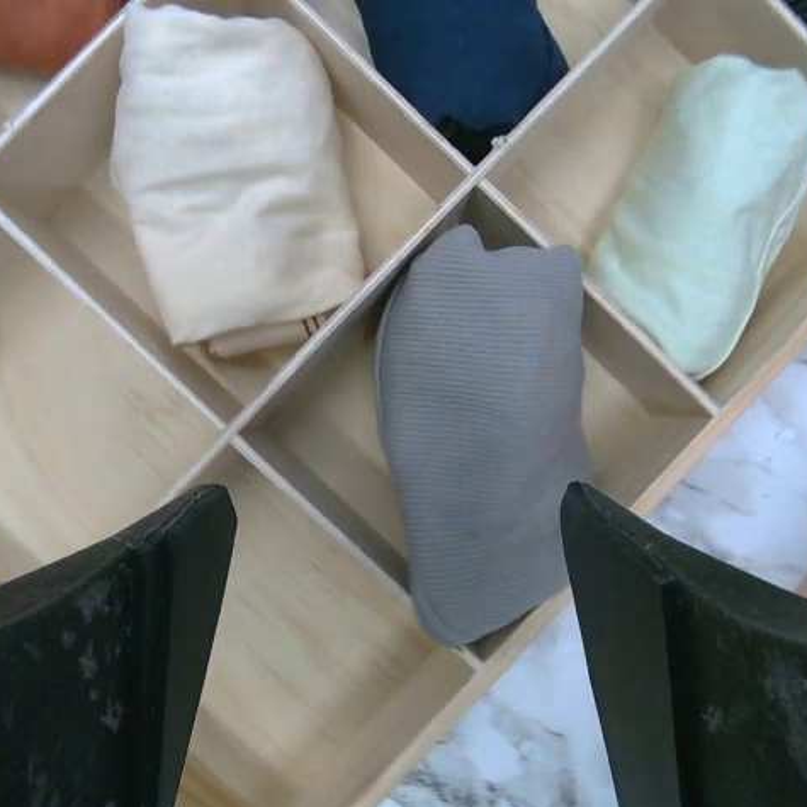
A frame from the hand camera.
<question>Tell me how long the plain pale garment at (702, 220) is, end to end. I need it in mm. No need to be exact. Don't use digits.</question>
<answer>ninety-two millimetres</answer>
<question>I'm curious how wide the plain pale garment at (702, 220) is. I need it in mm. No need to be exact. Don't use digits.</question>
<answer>fifty-nine millimetres</answer>
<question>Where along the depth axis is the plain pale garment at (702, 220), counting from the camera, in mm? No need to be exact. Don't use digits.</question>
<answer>two hundred fourteen millimetres</answer>
